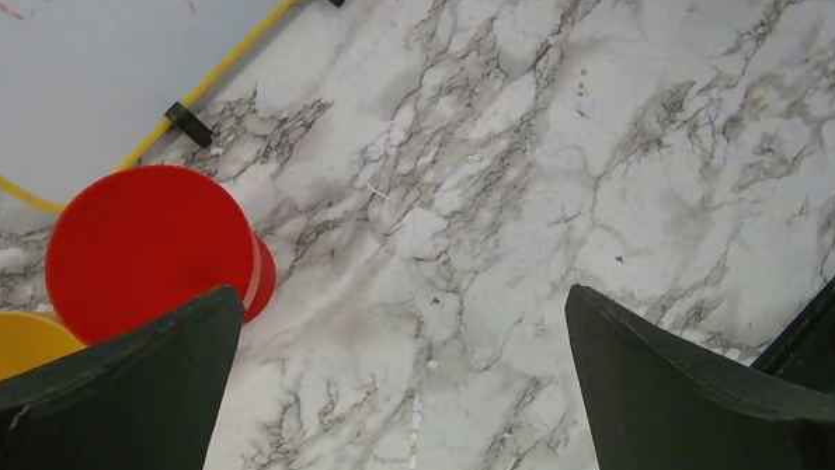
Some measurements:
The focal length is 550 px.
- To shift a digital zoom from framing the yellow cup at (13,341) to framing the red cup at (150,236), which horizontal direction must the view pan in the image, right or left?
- right
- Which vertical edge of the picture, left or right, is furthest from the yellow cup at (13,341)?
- right
